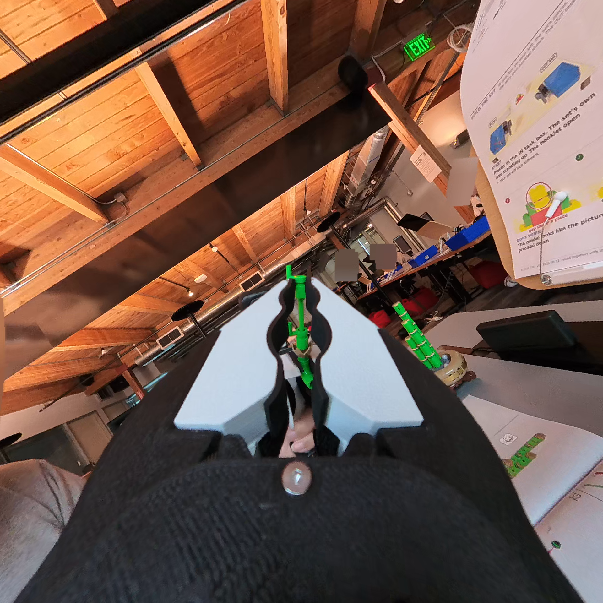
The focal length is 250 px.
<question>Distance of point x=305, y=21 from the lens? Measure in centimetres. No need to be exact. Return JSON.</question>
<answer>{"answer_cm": 259}</answer>
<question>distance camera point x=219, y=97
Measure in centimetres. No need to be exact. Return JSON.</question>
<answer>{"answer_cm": 273}</answer>
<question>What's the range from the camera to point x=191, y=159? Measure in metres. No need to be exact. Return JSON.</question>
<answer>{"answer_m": 2.86}</answer>
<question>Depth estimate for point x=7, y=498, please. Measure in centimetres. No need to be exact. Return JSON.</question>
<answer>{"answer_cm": 28}</answer>
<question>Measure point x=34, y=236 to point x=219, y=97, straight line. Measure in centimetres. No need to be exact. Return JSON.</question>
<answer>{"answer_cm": 256}</answer>
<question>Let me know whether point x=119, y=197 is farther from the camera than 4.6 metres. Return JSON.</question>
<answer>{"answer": false}</answer>
